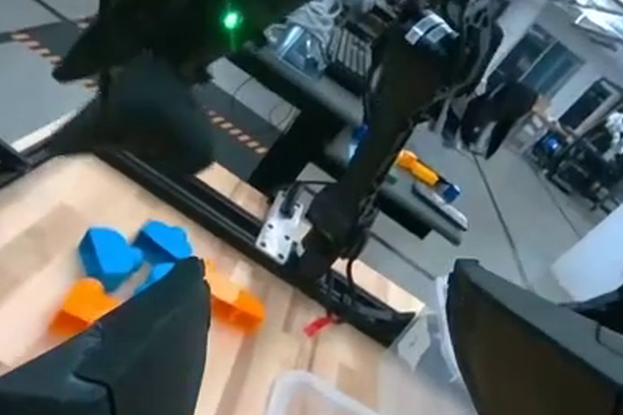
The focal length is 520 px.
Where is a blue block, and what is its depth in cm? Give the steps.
Pixel: (111, 260)
Edge pixels: (83, 237), (129, 276)
Apparent size = sqrt((129 - 83)**2 + (276 - 237)**2) = 60 px
Physical size ~ 6.6 cm
Distance from the camera = focal length * physical size / apparent size = 520 * 6.6 / 60 = 57.2 cm
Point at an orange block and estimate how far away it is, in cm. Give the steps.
Pixel: (91, 303)
Edge pixels: (61, 332), (102, 288)
Apparent size = sqrt((102 - 61)**2 + (332 - 288)**2) = 60 px
Physical size ~ 5.3 cm
Distance from the camera = focal length * physical size / apparent size = 520 * 5.3 / 60 = 45.9 cm
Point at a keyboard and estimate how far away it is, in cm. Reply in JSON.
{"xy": [347, 68], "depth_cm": 113.9}
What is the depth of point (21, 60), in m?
2.37
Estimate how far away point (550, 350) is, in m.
0.07
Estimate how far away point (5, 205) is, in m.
0.55
